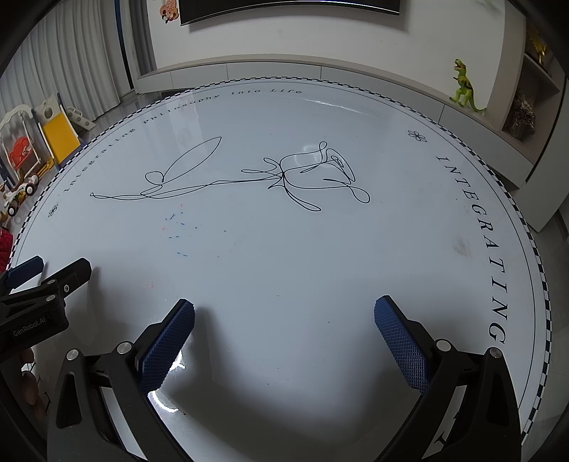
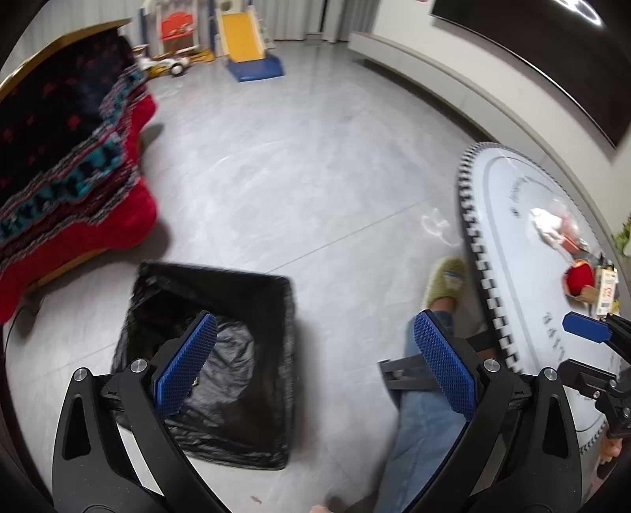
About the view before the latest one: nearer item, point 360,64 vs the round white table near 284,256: The round white table near 284,256.
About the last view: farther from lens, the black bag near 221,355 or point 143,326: The black bag near 221,355.
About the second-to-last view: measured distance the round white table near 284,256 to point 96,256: 151 millimeters.
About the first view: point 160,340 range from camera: 71 millimeters.
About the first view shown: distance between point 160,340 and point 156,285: 58 millimeters.
